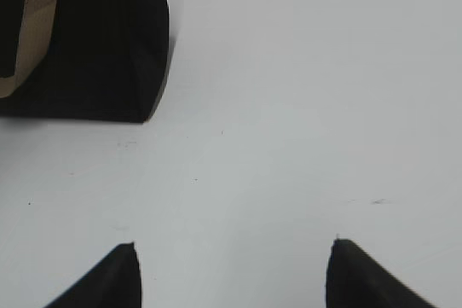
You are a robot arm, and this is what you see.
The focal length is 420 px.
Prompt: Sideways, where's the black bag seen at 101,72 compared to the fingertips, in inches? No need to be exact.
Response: left: 5

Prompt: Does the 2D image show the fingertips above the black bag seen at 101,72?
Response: no

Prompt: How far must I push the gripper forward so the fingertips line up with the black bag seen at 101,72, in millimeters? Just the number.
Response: 311

